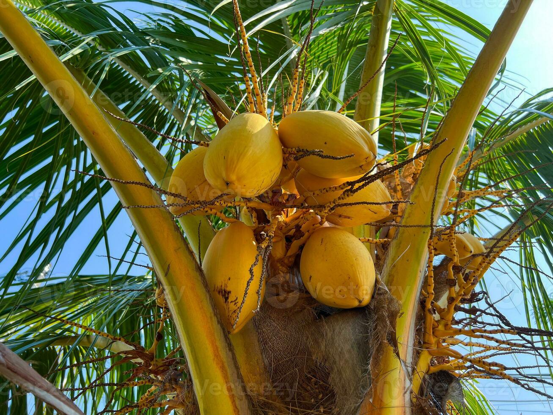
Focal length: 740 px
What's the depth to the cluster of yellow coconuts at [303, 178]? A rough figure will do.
1.55 meters
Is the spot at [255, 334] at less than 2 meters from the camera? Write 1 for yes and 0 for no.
1
